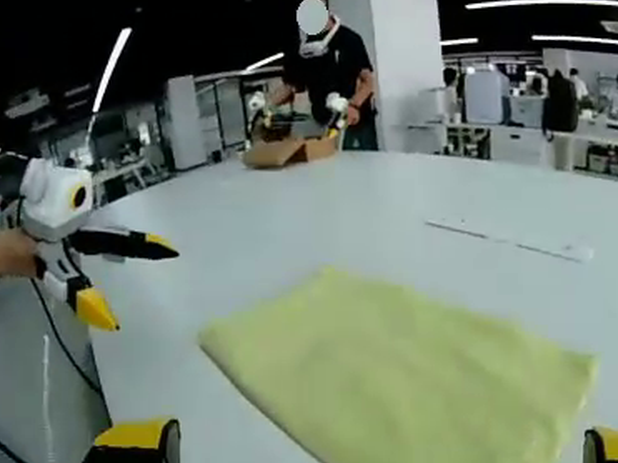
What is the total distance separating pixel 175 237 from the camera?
79.0cm

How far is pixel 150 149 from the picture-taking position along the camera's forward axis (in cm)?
537.6

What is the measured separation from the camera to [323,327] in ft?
1.23

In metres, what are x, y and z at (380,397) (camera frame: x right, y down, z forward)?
(0.056, 0.138, 0.266)

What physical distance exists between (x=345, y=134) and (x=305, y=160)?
14.80 inches

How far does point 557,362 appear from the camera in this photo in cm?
24.0

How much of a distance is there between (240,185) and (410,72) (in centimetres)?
231.3

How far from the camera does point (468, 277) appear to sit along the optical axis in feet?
1.37

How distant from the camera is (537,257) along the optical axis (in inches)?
16.97

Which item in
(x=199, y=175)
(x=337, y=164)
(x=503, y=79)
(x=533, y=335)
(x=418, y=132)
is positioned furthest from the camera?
(x=418, y=132)

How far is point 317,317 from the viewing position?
39.6 centimetres

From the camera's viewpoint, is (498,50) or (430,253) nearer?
(430,253)

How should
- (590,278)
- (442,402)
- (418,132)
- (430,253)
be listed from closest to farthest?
(442,402), (590,278), (430,253), (418,132)

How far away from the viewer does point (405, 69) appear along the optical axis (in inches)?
109.17

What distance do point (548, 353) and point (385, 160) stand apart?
1.06m

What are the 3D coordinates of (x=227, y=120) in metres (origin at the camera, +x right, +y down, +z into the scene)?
(-1.426, -1.866, 5.666)

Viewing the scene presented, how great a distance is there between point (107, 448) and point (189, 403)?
252mm

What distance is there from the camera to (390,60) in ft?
8.79

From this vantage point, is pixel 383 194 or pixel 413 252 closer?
pixel 413 252

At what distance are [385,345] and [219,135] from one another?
5.79 m

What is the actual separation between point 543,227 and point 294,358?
486mm

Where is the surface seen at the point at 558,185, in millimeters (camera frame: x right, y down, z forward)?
(635, -135, 740)

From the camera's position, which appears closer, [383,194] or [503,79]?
[383,194]
